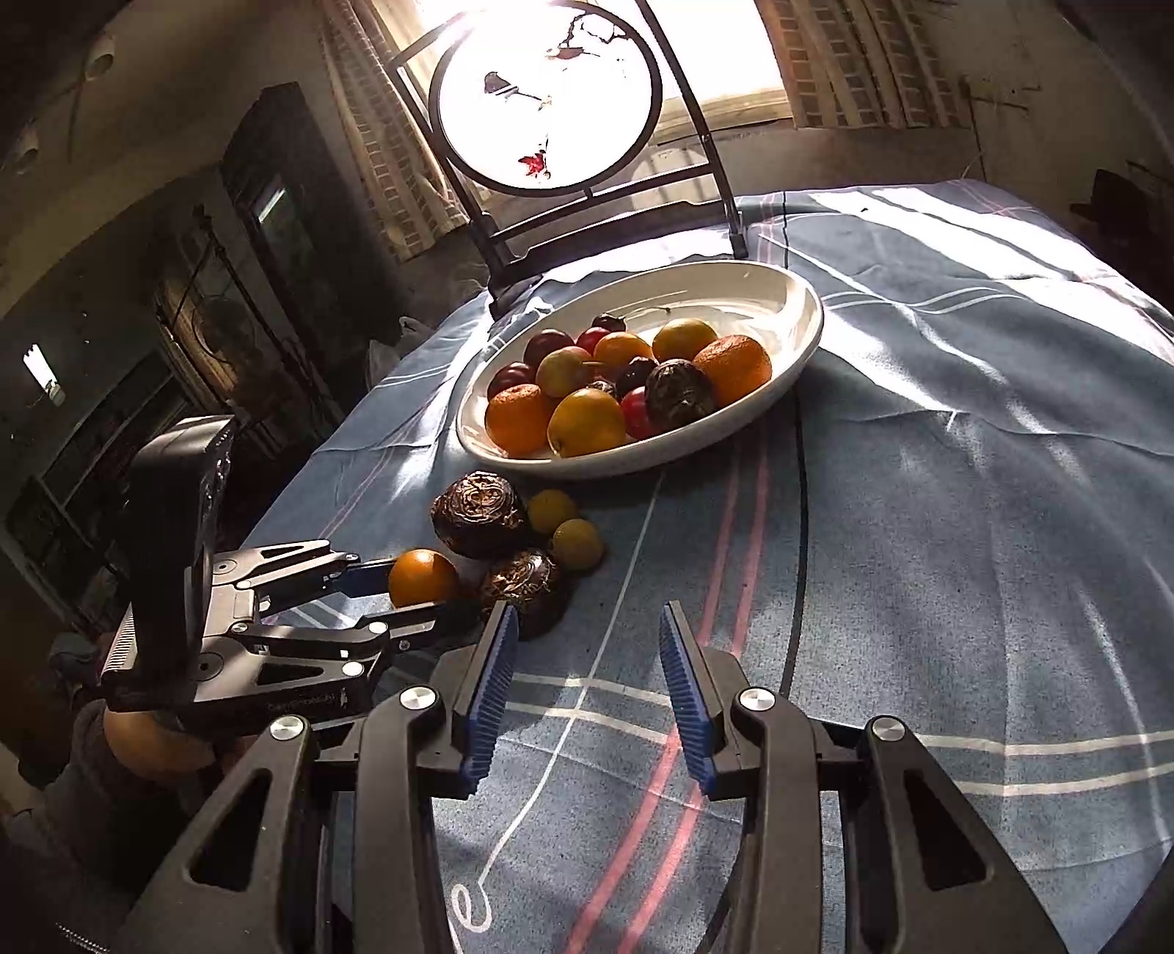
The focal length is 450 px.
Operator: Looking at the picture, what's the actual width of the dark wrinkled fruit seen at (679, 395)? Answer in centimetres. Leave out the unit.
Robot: 3
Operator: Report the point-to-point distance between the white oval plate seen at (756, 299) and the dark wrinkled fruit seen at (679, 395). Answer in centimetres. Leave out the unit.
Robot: 17
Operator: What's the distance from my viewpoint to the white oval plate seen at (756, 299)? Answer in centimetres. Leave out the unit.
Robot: 30
